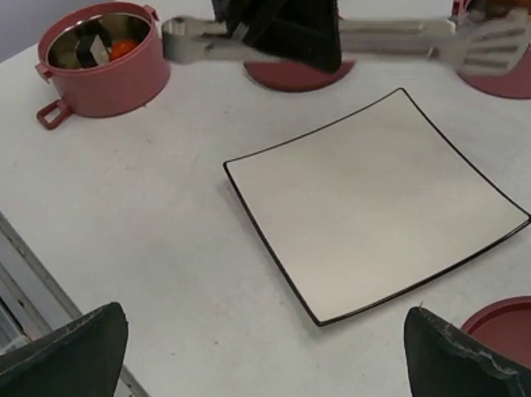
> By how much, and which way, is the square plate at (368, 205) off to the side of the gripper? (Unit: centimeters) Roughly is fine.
Measured left/right from the fingertips, the square plate at (368, 205) sits 8 centimeters to the right.
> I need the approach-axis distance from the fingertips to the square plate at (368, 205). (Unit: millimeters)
The along-axis distance from the fingertips to the square plate at (368, 205) works out to 281 millimeters.
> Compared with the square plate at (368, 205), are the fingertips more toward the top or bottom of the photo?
The fingertips are nearer the bottom of the photo than the square plate at (368, 205).
